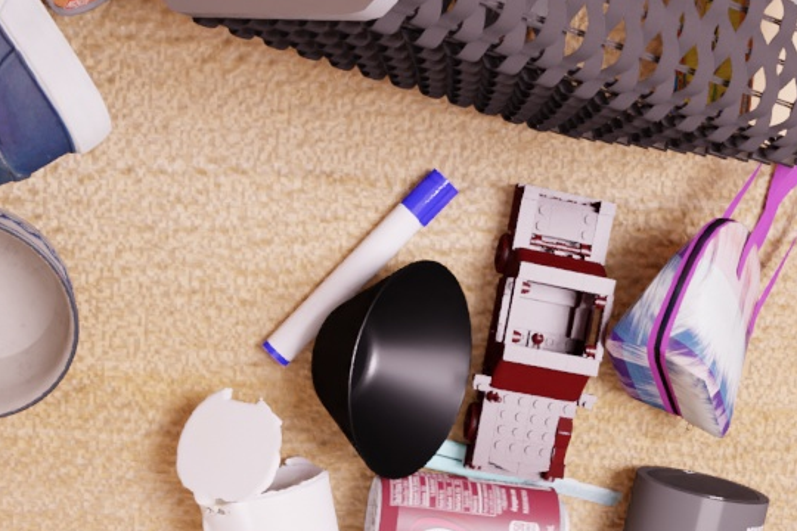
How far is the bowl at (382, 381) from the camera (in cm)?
76.5
